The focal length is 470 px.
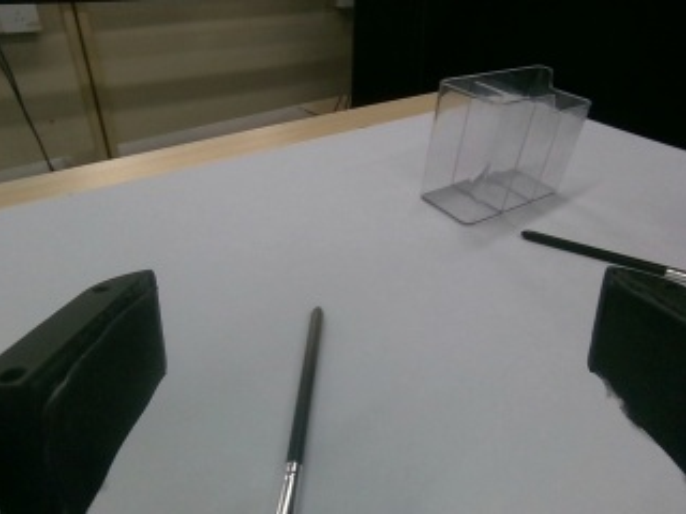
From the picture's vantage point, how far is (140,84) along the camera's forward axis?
1.384m

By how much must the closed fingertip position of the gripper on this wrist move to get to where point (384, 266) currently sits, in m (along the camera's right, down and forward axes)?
(0.022, -0.001, 0.212)

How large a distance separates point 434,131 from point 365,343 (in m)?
0.192

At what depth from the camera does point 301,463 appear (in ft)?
0.665

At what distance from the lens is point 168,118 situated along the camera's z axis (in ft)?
4.882

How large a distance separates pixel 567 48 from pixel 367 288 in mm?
948

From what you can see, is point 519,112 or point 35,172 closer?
point 519,112

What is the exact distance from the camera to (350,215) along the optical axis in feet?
1.245

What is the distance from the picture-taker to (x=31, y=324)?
0.839 ft

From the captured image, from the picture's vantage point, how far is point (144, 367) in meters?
0.082

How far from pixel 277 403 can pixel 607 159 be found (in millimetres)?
461

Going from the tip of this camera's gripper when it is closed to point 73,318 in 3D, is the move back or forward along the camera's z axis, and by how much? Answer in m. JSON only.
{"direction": "back", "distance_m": 0.046}

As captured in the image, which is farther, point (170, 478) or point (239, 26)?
point (239, 26)

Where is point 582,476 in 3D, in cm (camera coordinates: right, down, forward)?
(10.7, 9.9, 21.0)

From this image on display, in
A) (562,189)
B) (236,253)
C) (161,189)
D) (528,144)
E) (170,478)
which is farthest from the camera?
(562,189)

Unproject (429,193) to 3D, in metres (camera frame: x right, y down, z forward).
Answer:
(0.074, -0.054, 0.398)

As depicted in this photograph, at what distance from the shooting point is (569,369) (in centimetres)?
26.2

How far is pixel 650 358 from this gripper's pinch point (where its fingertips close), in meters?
0.058

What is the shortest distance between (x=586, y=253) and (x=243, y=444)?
286mm

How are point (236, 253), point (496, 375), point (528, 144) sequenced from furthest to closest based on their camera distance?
point (528, 144) → point (236, 253) → point (496, 375)

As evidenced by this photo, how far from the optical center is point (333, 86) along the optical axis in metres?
1.844

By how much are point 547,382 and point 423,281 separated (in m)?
0.099

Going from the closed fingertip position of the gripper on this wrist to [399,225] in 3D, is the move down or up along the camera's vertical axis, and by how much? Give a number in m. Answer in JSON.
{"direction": "up", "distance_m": 0.032}

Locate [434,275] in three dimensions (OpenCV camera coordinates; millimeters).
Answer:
(63, 13, 323)

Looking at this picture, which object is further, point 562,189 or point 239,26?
point 239,26

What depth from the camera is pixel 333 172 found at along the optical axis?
1.440 feet

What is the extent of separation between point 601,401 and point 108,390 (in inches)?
9.90
